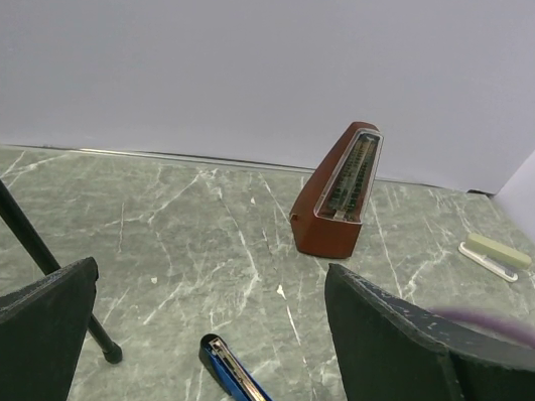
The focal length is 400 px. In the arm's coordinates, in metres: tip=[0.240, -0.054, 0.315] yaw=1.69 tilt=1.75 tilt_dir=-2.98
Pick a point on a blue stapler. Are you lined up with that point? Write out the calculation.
Blue stapler: at (223, 366)
Where the gripper would land if it went straight down: below the picture
Error right in the picture: about 0.068 m
Error up in the picture: about 0.126 m
Picture right, in the arm's axes = (cos(yaw), sin(yaw)) = (cos(1.69), sin(1.69)) = (-0.119, 0.993)
Picture up, in the arm's axes = (-sin(yaw), cos(yaw)) = (-0.993, -0.119)
Move = error right * picture right + error up * picture up = 0.068 * (-0.119, 0.993) + 0.126 * (-0.993, -0.119) = (-0.133, 0.053) m
Target = tip + move = (0.240, -0.054) + (-0.133, 0.053) = (0.107, -0.001) m
Length of the move = sqrt((-0.133)^2 + 0.053^2) = 0.143 m
Lined up (within 0.02 m)? 0.143 >= 0.02, so no
